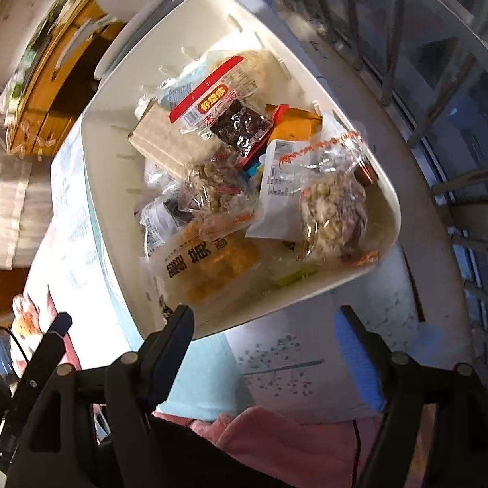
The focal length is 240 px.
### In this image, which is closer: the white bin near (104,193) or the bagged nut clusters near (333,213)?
The bagged nut clusters.

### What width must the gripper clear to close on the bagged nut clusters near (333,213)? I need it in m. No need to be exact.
Approximately 0.04m.

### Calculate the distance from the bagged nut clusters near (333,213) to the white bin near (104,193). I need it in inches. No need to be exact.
That's roughly 10in.

